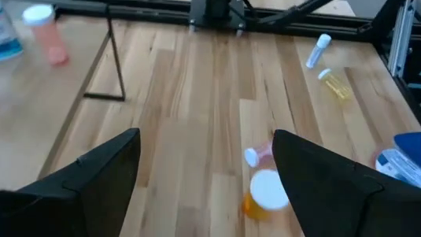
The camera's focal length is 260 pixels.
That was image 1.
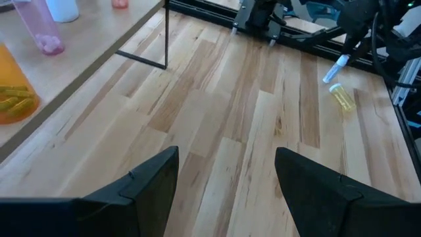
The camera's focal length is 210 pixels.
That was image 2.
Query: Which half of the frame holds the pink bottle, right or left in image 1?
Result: left
